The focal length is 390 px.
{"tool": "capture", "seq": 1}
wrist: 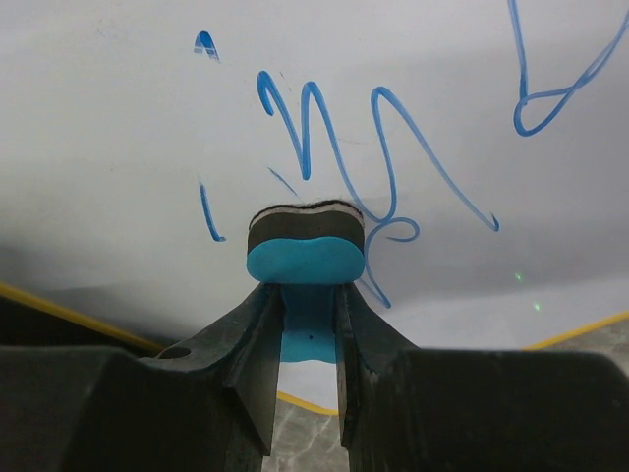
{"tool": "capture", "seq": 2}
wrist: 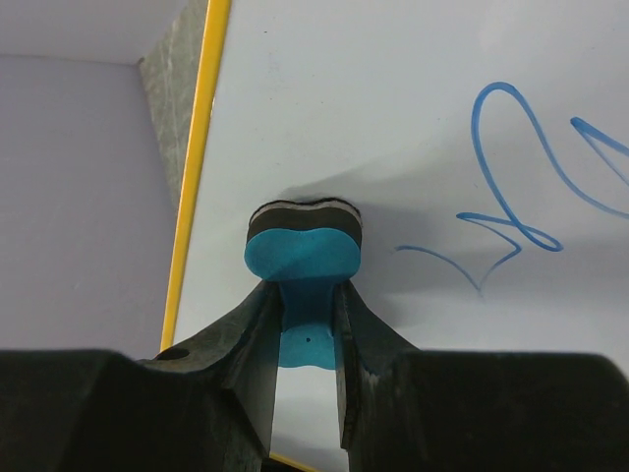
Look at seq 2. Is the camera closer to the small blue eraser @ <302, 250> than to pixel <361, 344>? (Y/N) N.
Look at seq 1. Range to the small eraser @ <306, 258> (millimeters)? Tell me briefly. Close to 122 mm.
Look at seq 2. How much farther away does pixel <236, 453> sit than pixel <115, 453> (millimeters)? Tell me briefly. Roughly 38 mm farther from the camera.
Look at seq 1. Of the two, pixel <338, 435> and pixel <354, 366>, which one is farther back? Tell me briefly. Pixel <338, 435>.
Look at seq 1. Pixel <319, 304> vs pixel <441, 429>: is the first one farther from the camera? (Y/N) Y.
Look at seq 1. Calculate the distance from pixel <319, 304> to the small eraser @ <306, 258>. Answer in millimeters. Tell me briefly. ~22 mm
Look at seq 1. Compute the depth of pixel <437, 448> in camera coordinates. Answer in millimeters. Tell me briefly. 34 mm or so.
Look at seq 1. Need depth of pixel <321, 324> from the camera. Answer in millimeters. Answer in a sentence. I'd say 141 mm.
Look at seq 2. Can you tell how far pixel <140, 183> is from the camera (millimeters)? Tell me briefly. About 710 mm from the camera.
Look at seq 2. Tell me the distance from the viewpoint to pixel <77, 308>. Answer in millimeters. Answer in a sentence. Pixel <77, 308> sits about 647 mm away.
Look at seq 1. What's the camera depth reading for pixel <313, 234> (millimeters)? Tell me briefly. About 119 mm from the camera.
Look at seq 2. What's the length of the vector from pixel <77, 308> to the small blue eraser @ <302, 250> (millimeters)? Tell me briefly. About 681 mm, straight-line.
